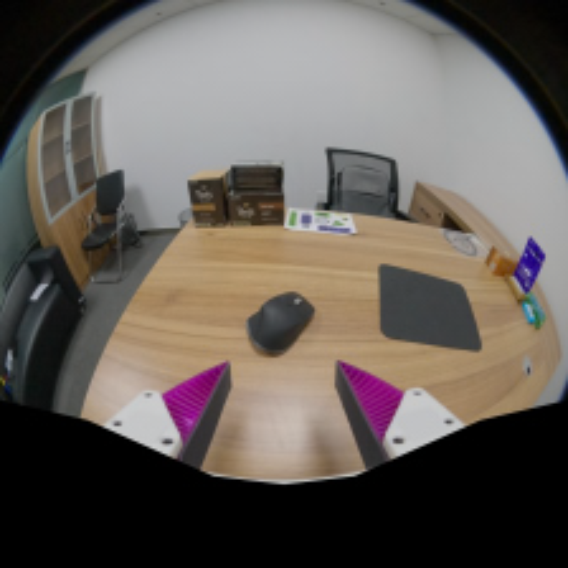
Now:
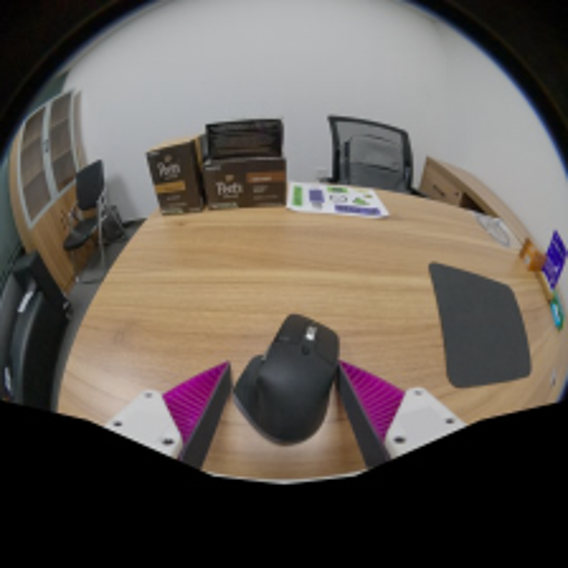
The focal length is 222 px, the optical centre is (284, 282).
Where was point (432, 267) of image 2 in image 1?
[381, 267]
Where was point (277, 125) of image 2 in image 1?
[279, 170]
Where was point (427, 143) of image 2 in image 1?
[419, 167]
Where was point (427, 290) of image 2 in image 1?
[373, 280]
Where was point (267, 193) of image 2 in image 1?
[271, 217]
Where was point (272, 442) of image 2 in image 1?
[264, 349]
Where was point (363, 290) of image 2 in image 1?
[327, 277]
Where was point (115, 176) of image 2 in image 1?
[133, 186]
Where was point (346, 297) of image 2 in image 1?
[314, 280]
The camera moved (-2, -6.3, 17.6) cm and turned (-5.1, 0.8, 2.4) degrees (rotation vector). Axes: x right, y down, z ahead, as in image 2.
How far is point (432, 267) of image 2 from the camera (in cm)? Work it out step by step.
Same point in image 1: (381, 267)
Lens distortion: too large to triangulate
Estimated depth ≈ 29.2 cm
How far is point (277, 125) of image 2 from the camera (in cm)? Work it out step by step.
Same point in image 1: (279, 170)
Lens distortion: too large to triangulate
Estimated depth ≈ 29.4 cm
